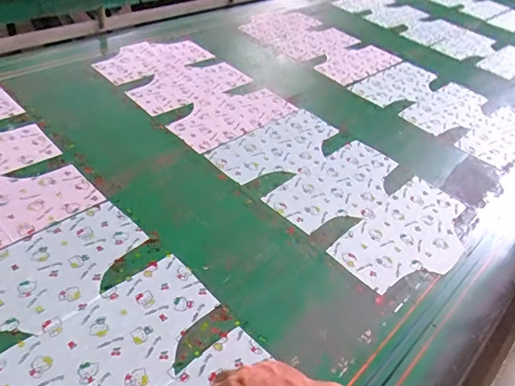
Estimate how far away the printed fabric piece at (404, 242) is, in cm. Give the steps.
Edge pixels: (361, 282), (459, 201)
Physical size ≈ 23.4 cm
Apparent size = √((459 - 361)² + (282 - 201)²) = 127 px
Focal length ≈ 430 px
Depth = focal length × physical size / apparent size = 430 × 23.4 / 127 = 79.2 cm
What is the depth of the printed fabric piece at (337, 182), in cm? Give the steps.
Edge pixels: (289, 221), (391, 159)
Physical size ≈ 24.3 cm
Apparent size = √((391 - 289)² + (221 - 159)²) = 119 px
Depth = focal length × physical size / apparent size = 430 × 24.3 / 119 = 87.8 cm
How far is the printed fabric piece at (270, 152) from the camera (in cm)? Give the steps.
Edge pixels: (225, 174), (330, 126)
Physical size ≈ 25.7 cm
Apparent size = √((330 - 225)² + (174 - 126)²) = 115 px
Depth = focal length × physical size / apparent size = 430 × 25.7 / 115 = 96.1 cm
